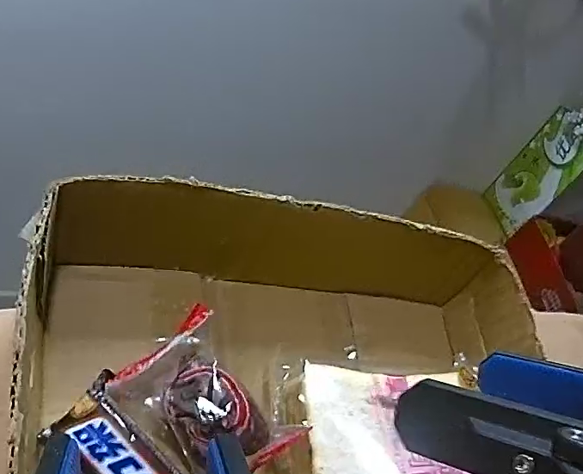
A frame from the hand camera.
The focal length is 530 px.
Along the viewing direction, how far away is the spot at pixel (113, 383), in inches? 7.4 in
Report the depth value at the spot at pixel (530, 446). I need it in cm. 10.0 cm
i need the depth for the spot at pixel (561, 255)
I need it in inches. 32.3 in
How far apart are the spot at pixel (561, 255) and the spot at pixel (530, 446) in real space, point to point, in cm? 83.1 cm
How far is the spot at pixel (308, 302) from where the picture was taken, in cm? 28.8 cm
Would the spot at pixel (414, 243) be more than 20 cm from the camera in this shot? Yep
